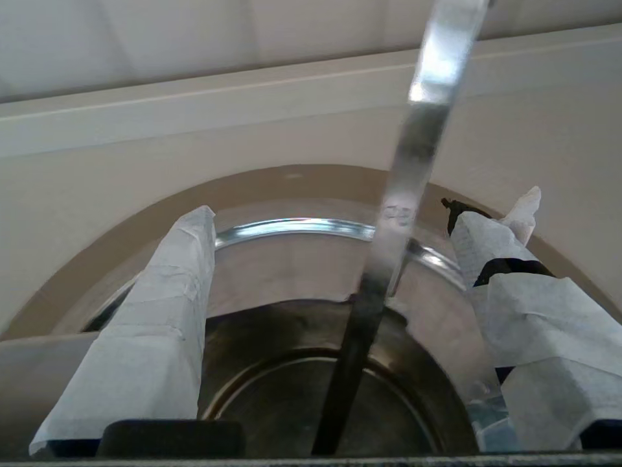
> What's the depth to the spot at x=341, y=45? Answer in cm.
26.9 centimeters
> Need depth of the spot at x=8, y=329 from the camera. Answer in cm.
19.7 centimeters
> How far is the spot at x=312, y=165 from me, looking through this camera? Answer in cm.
24.6 centimeters
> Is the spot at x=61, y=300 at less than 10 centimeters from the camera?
Nope
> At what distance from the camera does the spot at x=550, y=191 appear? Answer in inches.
9.5 inches
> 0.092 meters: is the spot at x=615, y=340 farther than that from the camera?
Nope
